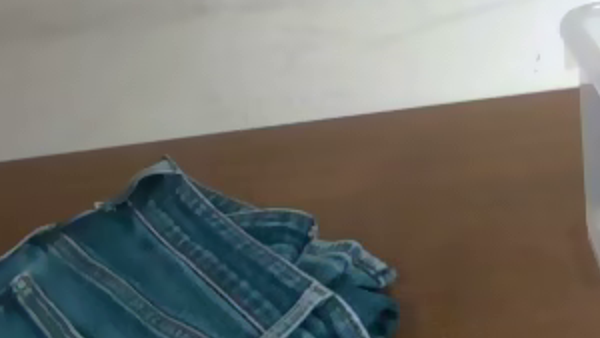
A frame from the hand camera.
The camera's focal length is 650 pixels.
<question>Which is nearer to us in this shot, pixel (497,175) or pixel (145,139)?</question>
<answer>pixel (497,175)</answer>
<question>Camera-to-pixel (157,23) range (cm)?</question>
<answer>61.9</answer>
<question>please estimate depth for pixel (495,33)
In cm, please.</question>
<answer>59.1</answer>
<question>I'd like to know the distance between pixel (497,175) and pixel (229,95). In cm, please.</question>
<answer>27.9</answer>
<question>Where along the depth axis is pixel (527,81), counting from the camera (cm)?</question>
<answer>60.8</answer>
